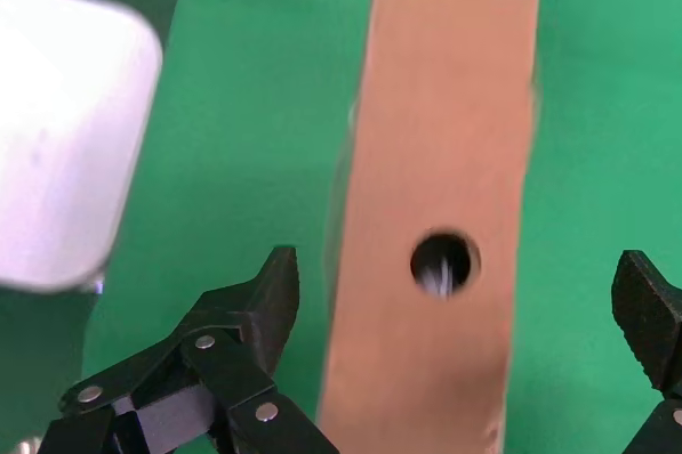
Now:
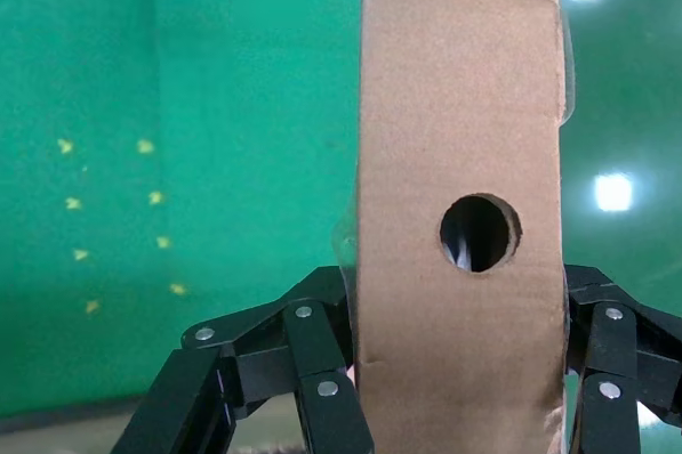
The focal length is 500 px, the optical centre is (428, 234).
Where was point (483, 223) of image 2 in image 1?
moved
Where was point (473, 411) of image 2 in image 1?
moved
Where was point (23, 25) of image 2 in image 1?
[340, 26]
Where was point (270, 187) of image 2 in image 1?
[584, 281]
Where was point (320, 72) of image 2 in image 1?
out of view
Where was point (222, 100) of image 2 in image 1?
[545, 151]
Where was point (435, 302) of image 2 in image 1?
moved
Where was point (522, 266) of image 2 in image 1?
moved
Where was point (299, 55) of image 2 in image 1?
[659, 103]
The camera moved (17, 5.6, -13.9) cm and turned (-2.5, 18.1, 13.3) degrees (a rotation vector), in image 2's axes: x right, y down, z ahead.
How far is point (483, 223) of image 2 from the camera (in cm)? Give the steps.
Same point in image 1: it moved, so can't triangulate
Depth ≈ 12.4 cm
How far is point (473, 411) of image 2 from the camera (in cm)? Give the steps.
Same point in image 1: it moved, so can't triangulate
Depth ≈ 11.5 cm
